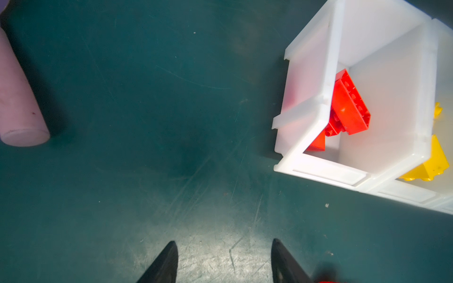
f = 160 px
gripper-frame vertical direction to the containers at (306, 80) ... up
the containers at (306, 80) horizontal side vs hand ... right
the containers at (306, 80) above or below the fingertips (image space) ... above
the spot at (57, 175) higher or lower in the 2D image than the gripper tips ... higher
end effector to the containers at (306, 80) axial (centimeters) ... 10.9
